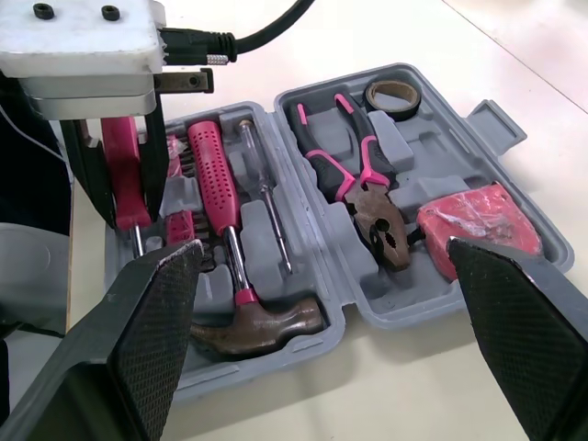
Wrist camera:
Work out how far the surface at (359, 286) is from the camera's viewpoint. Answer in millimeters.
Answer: 189
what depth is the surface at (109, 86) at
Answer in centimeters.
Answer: 11.7
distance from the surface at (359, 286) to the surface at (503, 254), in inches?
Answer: 4.6
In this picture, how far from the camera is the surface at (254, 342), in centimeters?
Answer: 17.7
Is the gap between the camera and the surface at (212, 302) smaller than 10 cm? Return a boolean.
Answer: False
